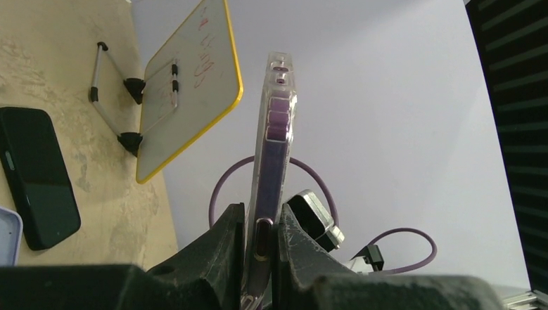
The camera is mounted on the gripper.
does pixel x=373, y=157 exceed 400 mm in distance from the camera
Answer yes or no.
Yes
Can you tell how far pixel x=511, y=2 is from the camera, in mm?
2320 mm
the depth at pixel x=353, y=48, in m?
0.834 m
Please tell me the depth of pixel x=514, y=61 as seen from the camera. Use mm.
2509 mm
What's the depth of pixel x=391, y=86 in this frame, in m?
0.832 m
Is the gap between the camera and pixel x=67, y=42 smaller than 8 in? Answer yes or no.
No
